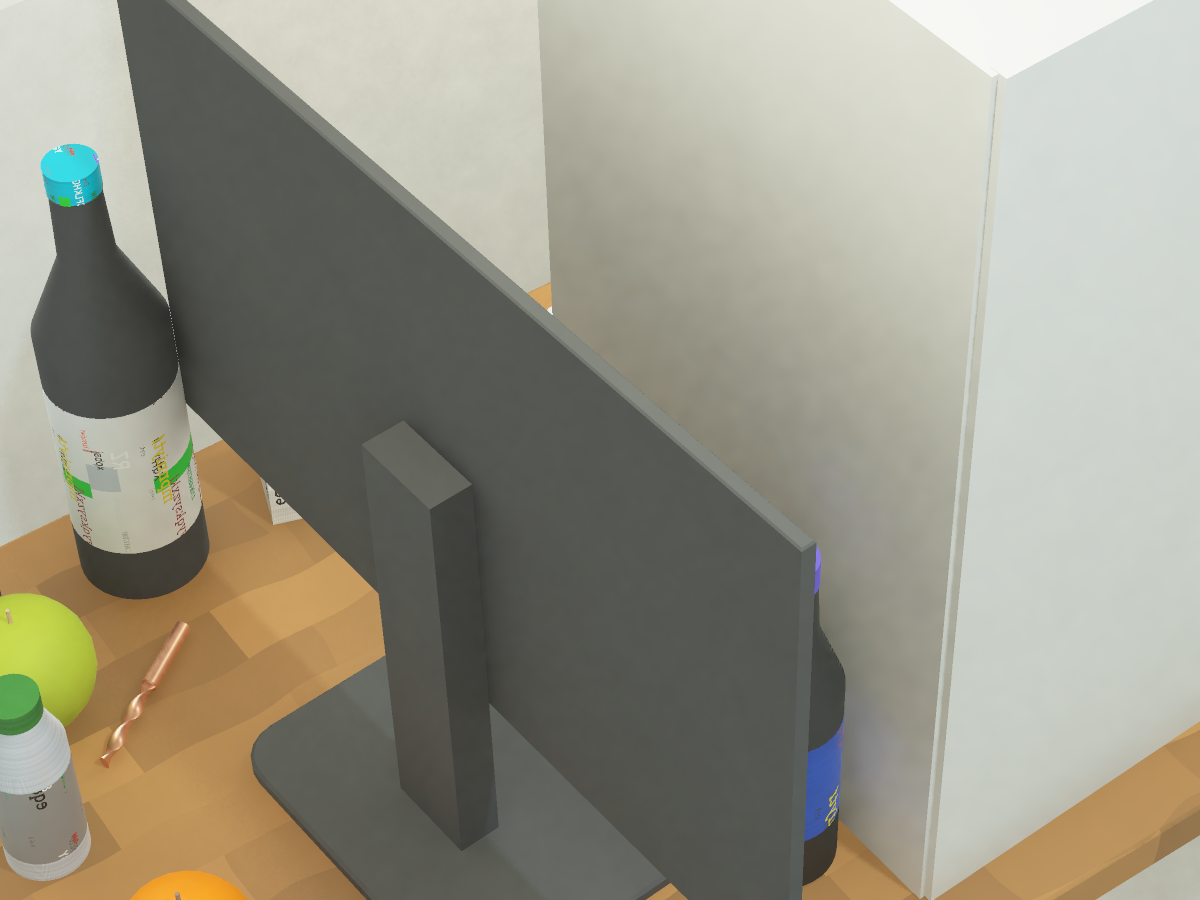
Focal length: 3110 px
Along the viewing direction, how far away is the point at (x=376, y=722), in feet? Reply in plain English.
That's 5.6 ft.
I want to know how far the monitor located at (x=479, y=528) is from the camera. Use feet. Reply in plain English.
4.9 ft, roughly.
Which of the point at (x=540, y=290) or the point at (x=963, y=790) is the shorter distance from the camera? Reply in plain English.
The point at (x=963, y=790), it seems.
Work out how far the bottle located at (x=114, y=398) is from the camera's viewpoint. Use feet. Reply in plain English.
Close to 5.5 ft.
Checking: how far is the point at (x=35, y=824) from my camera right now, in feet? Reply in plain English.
Looks like 5.3 ft.
